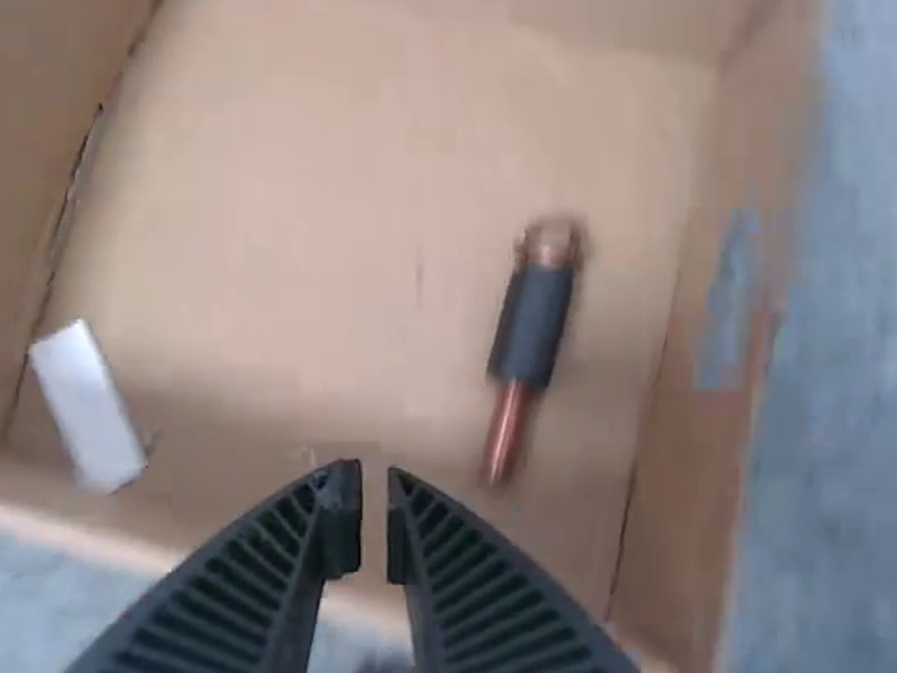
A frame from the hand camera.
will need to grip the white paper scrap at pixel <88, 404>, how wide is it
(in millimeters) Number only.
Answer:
20
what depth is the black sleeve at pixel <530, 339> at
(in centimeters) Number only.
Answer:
20
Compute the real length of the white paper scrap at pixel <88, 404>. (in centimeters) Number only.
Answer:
5
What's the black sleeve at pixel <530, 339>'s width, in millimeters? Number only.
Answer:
18
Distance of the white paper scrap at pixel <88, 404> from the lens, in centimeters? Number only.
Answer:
22
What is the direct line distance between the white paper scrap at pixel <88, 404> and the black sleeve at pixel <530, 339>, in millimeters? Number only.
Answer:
130
